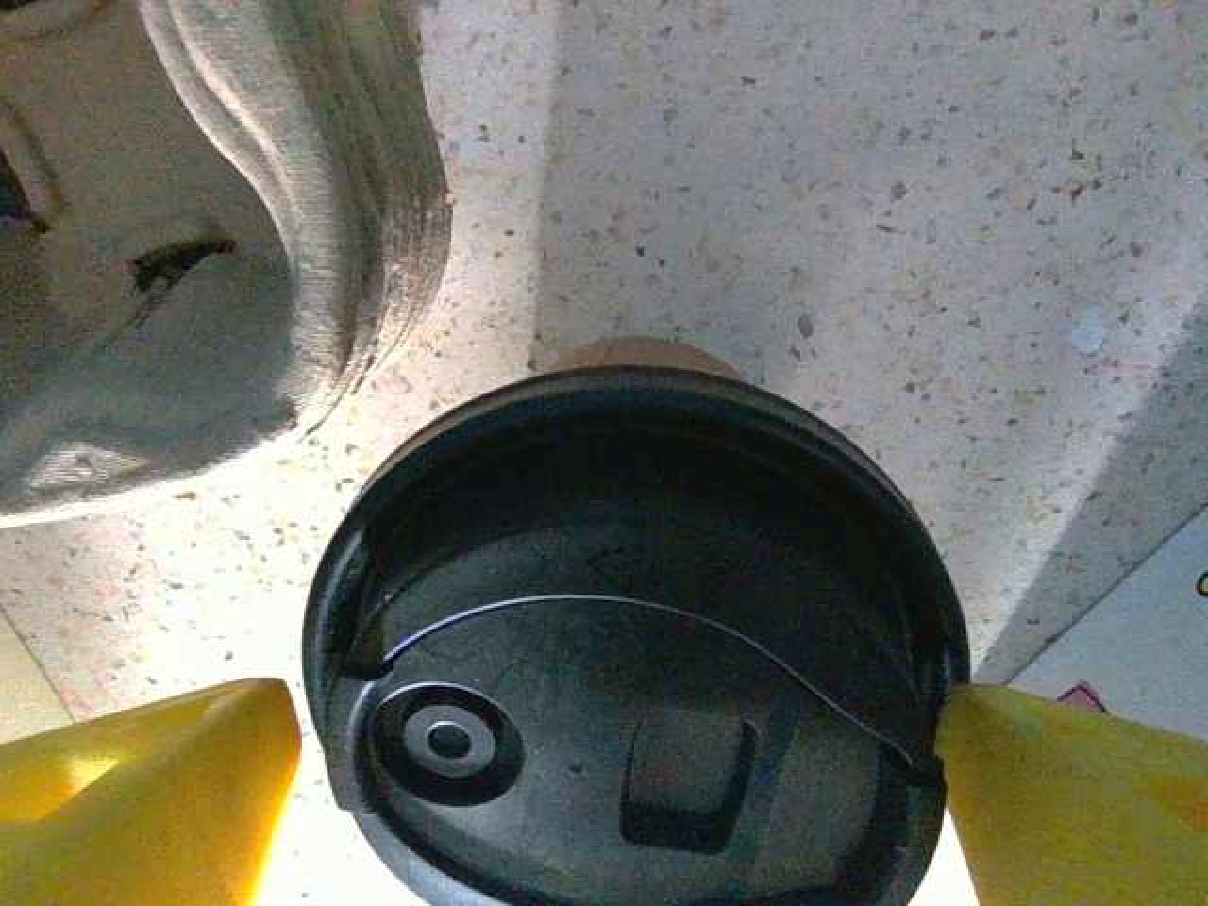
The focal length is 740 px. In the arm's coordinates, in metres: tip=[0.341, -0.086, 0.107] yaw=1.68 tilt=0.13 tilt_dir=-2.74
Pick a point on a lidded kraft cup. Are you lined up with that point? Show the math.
Lidded kraft cup: at (633, 642)
Spot straight below the gripper: (613, 721)
Error right in the image ≈ 0.003 m
Error up in the image ≈ 0.017 m
Image right, in the arm's axes = (cos(yaw), sin(yaw)) = (cos(1.68), sin(1.68)) = (-0.109, 0.994)
Image up, in the arm's axes = (-sin(yaw), cos(yaw)) = (-0.994, -0.109)
Move = error right · image right + error up · image up = 0.003 · (-0.109, 0.994) + 0.017 · (-0.994, -0.109) = (-0.017, 0.001) m
Goal = tip + move = (0.341, -0.086) + (-0.017, 0.001) = (0.324, -0.085) m
Length of the move = √((-0.017)² + 0.001²) = 0.017 m
Lined up (within 0.02 m)? 0.017 < 0.02, so yes
